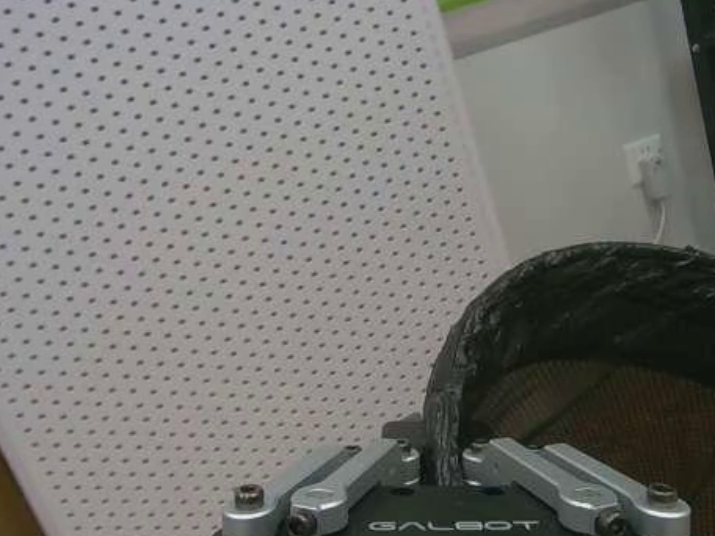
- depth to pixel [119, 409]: 24.2 in
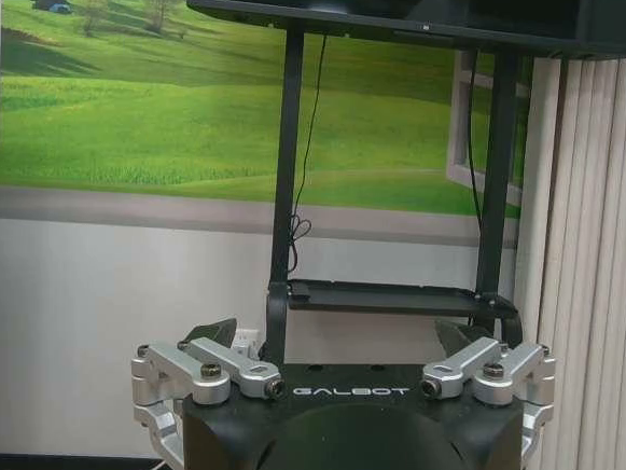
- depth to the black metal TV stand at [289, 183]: 38.7 in
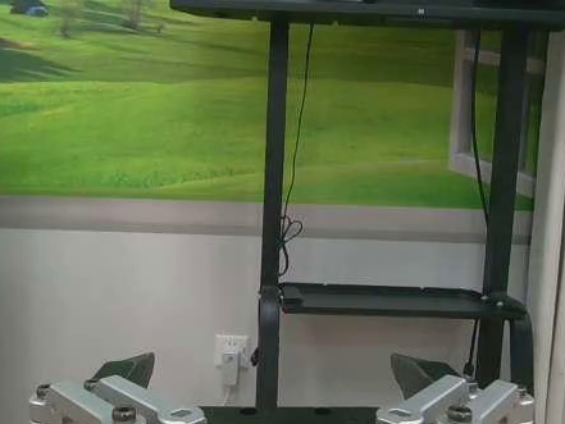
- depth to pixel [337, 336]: 50.6 in
